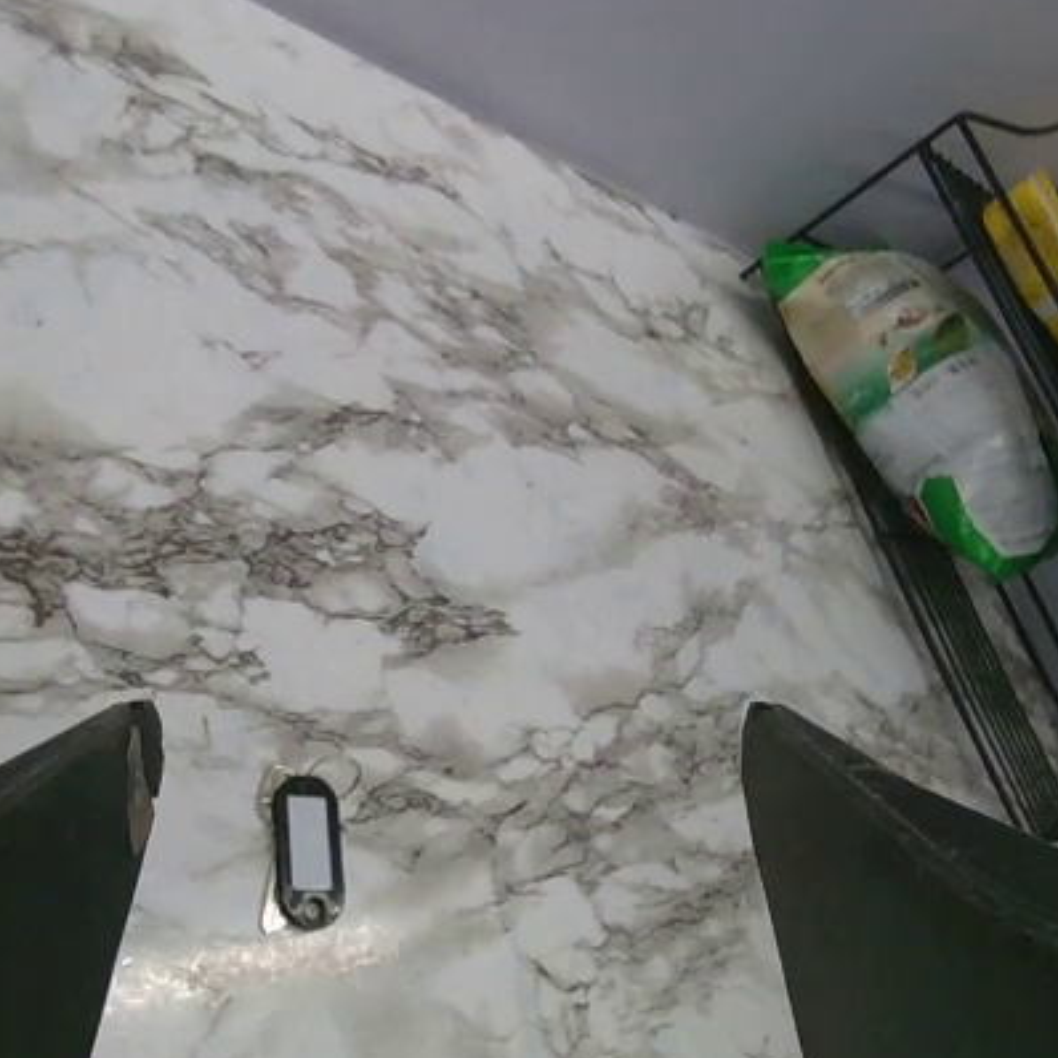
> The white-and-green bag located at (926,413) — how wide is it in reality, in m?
0.107
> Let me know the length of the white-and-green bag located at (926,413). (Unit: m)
0.230
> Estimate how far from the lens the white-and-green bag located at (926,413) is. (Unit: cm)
65.4
